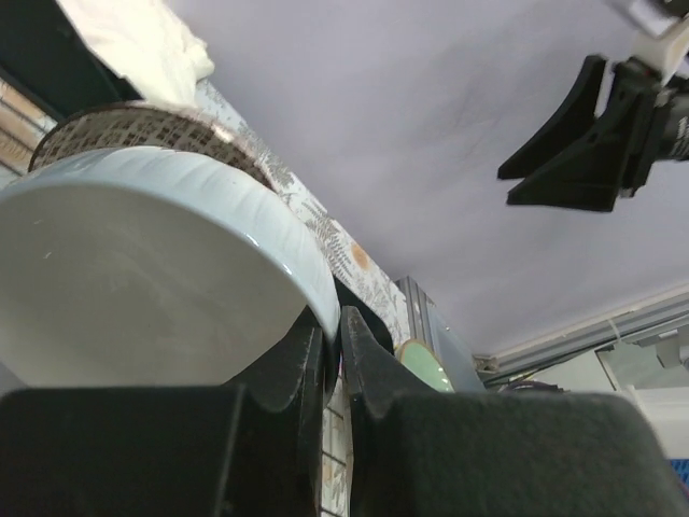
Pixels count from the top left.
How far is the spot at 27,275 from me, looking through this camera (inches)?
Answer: approx. 5.5 inches
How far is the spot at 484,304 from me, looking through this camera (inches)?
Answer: approx. 29.0 inches
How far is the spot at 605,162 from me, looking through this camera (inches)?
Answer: approx. 12.7 inches
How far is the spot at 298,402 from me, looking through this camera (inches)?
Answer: approx. 2.9 inches
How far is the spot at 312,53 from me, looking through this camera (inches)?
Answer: approx. 18.0 inches
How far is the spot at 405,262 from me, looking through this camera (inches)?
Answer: approx. 26.4 inches
